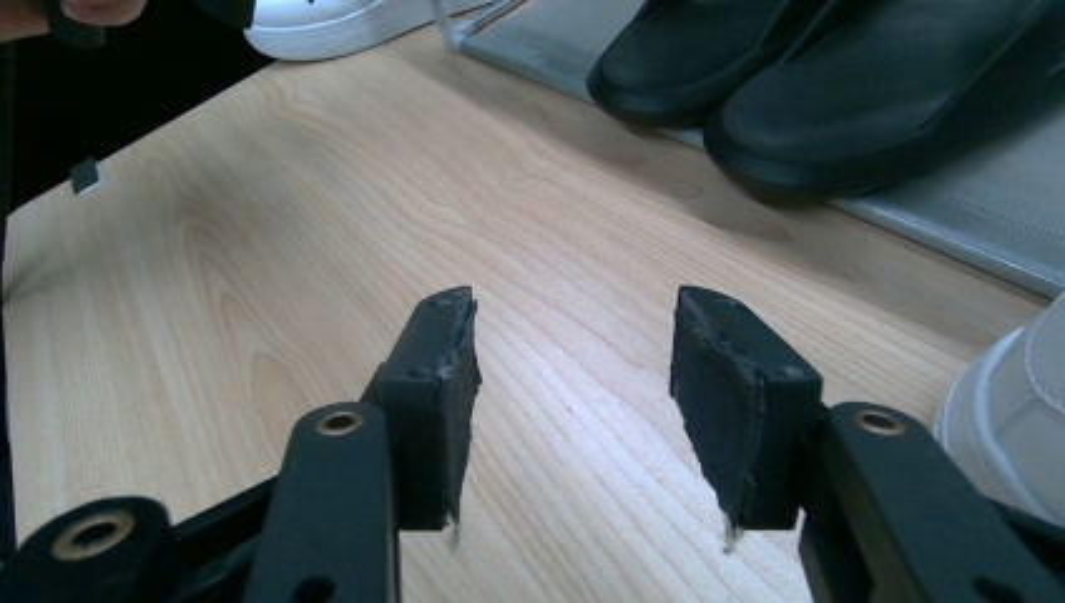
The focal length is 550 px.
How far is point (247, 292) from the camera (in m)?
0.313
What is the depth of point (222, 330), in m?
0.299
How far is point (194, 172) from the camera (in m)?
0.413
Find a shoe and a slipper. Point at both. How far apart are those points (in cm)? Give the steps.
Shoe: pixel (305, 31), depth ≈ 46.0 cm
Slipper: pixel (908, 79), depth ≈ 24.3 cm
Offset across the image ≈ 38.3 cm
Depth offset = 46.0 - 24.3 = 21.7 cm
Total distance = √(offset across the image² + depth offset²) = √(38.3² + 21.7²) = 44.0 cm
